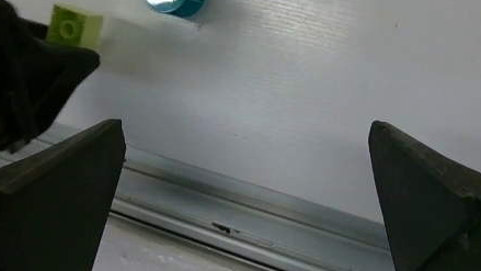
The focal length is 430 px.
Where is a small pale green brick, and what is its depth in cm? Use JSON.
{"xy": [75, 27], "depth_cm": 31.7}
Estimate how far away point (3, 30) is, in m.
0.220
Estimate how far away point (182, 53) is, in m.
0.338
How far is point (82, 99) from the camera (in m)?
0.368
